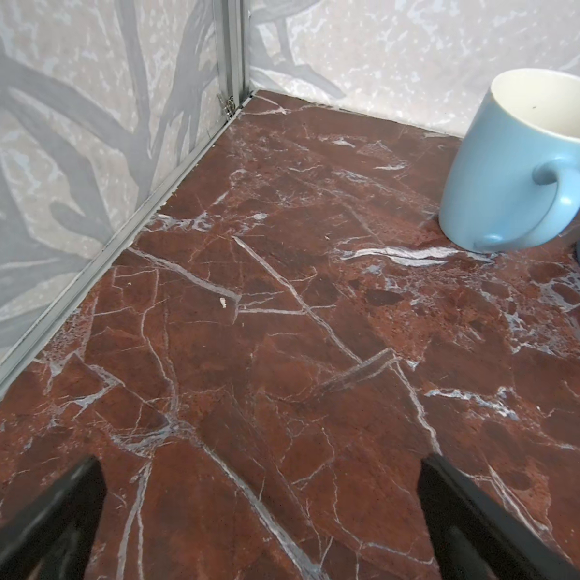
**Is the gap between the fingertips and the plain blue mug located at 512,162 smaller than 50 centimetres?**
yes

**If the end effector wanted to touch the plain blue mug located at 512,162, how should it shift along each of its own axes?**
right: 16.2 centimetres / up: 6.2 centimetres / forward: 15.4 centimetres

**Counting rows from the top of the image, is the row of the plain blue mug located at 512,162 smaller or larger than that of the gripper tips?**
smaller

